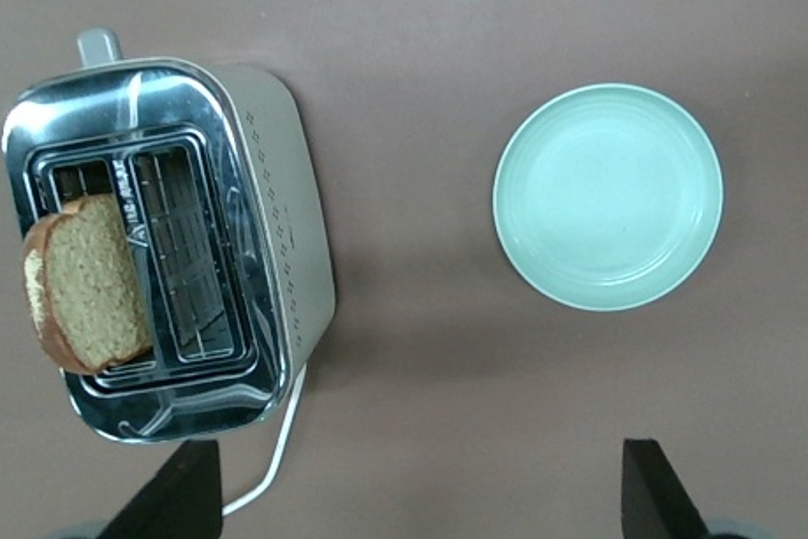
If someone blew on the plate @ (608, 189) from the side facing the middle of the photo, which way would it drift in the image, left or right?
right
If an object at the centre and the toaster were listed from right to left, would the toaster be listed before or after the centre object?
after
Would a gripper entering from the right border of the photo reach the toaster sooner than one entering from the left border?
no
